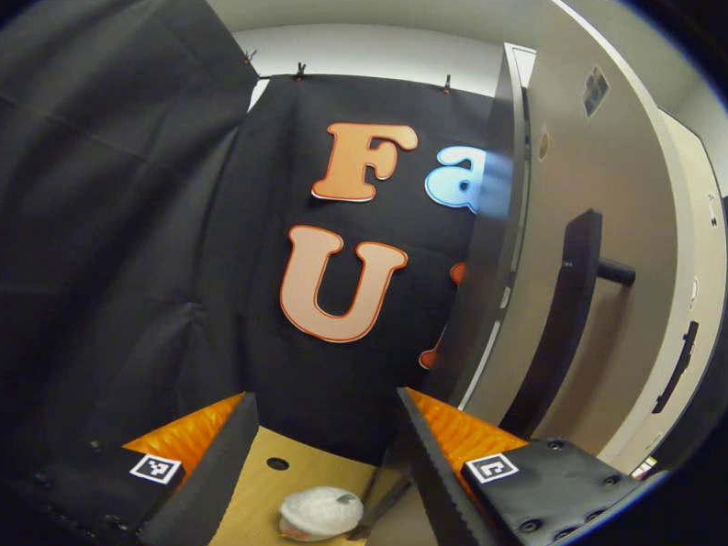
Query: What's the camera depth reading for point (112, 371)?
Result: 46 centimeters
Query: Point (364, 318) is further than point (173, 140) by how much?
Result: 24 centimeters
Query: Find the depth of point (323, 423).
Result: 79 centimeters
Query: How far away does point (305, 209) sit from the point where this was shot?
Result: 80 centimeters
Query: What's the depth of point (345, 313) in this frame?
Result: 77 centimeters
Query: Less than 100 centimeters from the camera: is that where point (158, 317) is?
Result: yep
